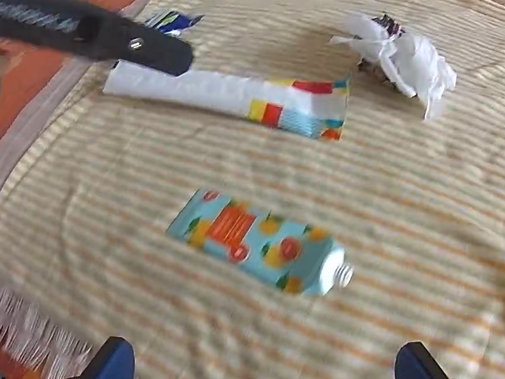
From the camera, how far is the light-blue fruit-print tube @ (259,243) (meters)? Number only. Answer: 0.197
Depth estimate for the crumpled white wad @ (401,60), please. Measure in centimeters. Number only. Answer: 21.1
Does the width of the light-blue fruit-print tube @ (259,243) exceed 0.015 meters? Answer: Yep.
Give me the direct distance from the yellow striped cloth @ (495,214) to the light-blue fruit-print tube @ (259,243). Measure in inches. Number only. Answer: 5.8
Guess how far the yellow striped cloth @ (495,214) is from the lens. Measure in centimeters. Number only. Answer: 19.1
